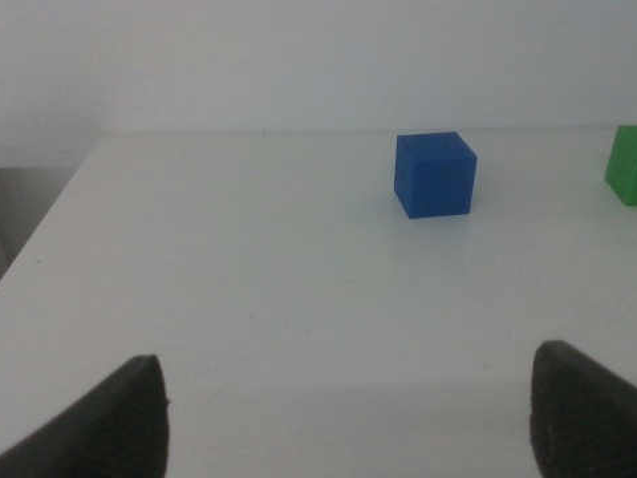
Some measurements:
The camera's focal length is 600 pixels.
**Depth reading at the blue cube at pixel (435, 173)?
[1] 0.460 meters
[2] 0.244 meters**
1

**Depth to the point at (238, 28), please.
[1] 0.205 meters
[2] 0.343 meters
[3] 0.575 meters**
3

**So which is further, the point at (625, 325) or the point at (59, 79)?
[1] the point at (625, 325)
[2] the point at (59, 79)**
2

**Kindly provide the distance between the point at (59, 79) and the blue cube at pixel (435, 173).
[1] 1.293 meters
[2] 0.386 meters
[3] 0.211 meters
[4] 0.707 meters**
2

